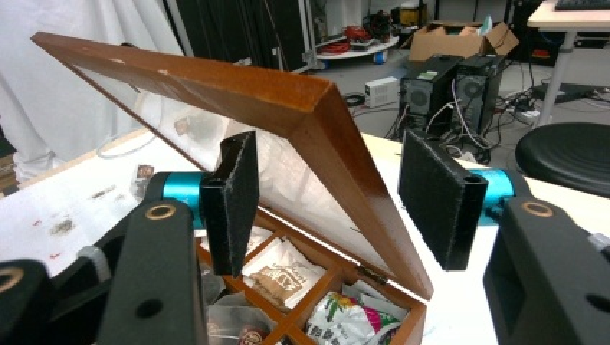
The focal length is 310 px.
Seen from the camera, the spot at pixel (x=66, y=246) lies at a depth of 14.9 inches.
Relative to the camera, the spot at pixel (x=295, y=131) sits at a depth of 3.3 inches.
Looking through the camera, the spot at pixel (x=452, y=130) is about 63.8 inches away.
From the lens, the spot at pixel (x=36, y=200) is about 18.6 inches away.
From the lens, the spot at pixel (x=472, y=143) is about 60.8 inches away.
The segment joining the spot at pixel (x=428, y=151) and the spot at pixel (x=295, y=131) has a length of 1.7 inches.
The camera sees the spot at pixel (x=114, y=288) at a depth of 2.1 inches.
